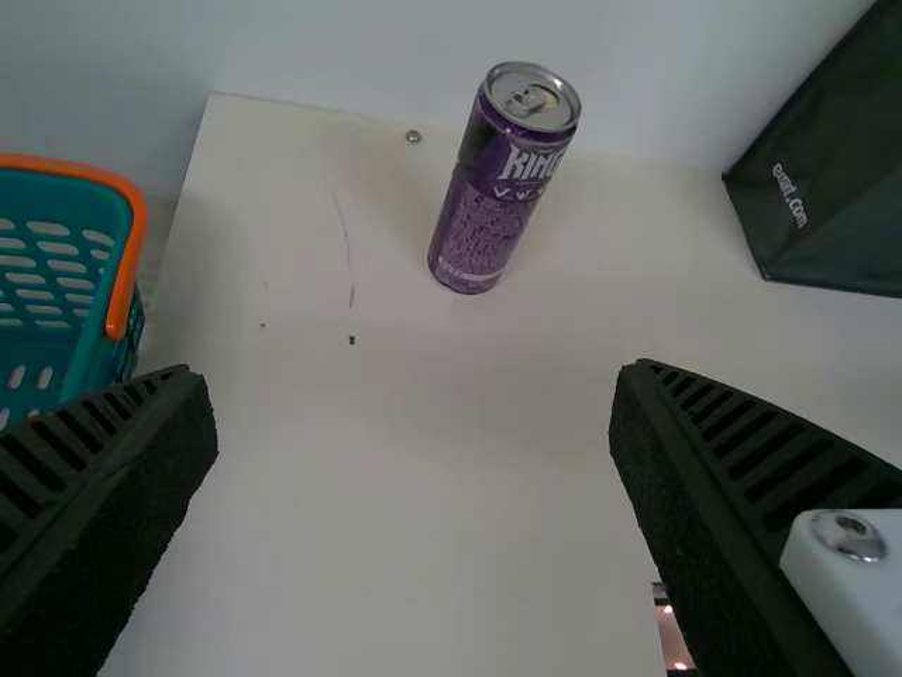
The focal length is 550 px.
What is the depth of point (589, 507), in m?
0.343
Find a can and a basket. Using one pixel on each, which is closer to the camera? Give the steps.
Can: pixel (522, 127), depth ≈ 27.8 cm
Basket: pixel (73, 217), depth ≈ 34.8 cm
Depths: 27.8 < 34.8
Answer: can
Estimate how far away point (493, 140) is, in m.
0.287
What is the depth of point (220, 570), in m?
0.281
